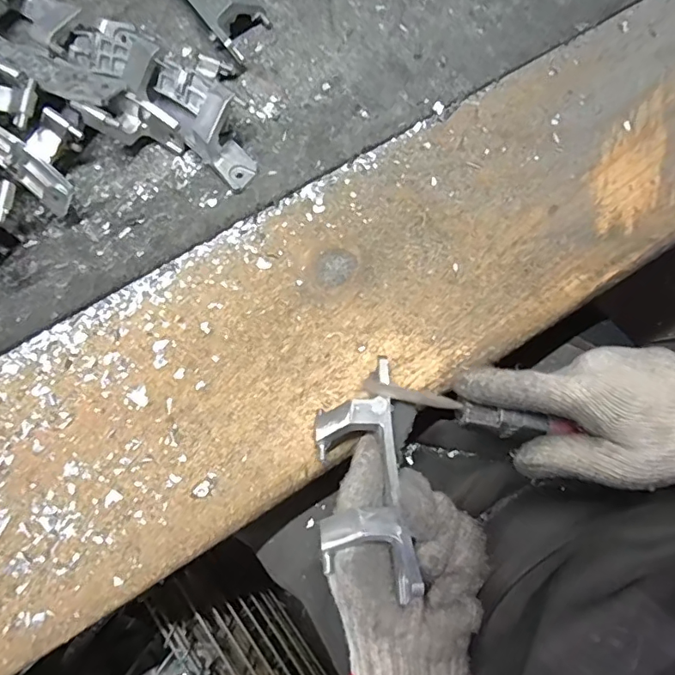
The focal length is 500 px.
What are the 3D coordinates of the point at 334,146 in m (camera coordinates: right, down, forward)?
(-0.002, -0.156, 0.412)

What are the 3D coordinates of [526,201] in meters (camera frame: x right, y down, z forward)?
(0.153, -0.111, 0.408)

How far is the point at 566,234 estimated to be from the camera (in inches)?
15.85

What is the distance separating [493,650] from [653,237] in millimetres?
339

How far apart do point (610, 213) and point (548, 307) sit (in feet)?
0.311

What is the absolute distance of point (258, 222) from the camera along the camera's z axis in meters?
0.399

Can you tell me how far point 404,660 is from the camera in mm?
282

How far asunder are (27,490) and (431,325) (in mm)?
315

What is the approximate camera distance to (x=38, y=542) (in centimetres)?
34.7

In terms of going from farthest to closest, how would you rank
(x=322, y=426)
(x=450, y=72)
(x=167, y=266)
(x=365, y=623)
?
(x=450, y=72), (x=167, y=266), (x=322, y=426), (x=365, y=623)

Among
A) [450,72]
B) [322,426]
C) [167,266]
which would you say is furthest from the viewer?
[450,72]

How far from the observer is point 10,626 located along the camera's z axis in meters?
0.333

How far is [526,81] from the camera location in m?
0.430

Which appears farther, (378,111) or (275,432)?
(378,111)

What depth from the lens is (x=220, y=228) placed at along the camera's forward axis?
0.395m

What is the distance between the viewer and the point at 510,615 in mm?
363

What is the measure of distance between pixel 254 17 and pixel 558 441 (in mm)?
424

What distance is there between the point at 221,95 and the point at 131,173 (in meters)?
0.104

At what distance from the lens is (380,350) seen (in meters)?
0.381

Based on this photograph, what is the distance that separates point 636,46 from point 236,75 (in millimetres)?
347

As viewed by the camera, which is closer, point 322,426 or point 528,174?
point 322,426

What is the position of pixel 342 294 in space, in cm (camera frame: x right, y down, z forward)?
(0.4, -3.3, 39.1)

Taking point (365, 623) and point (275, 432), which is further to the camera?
point (275, 432)
